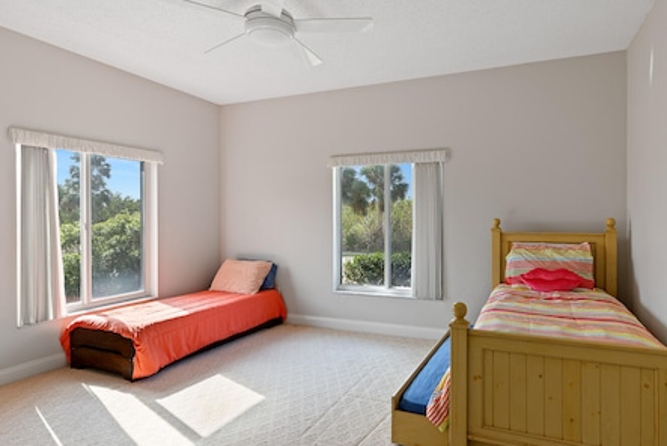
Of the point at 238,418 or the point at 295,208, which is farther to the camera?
the point at 295,208

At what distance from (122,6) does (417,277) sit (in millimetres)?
3225

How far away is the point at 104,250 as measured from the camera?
13.0ft

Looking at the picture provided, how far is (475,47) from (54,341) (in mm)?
4295

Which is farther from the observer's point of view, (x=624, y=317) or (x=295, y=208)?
(x=295, y=208)

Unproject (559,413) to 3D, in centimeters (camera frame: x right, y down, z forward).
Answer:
(101, 85, 160)

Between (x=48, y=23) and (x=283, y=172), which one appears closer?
(x=48, y=23)

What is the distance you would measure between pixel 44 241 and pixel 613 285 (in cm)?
466

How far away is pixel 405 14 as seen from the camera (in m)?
2.65

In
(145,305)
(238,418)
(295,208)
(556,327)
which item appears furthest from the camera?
(295,208)

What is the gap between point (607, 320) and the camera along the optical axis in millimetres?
2039

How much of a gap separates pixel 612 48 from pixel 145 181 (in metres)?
4.65

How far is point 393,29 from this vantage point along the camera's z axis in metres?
2.87

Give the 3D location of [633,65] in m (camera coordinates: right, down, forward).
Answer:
(2.43, -1.27, 2.87)

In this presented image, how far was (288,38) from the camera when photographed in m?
2.50

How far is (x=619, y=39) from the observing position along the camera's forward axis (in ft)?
9.45

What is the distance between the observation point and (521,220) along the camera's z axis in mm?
3424

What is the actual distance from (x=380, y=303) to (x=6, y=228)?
10.5 feet

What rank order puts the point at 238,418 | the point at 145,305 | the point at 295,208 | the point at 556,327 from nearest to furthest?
the point at 556,327
the point at 238,418
the point at 145,305
the point at 295,208

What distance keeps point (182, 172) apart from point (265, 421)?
3122 mm

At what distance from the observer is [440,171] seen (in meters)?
3.81

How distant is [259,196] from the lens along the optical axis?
483cm

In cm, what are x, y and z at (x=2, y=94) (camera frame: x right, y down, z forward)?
(-245, -96, 318)
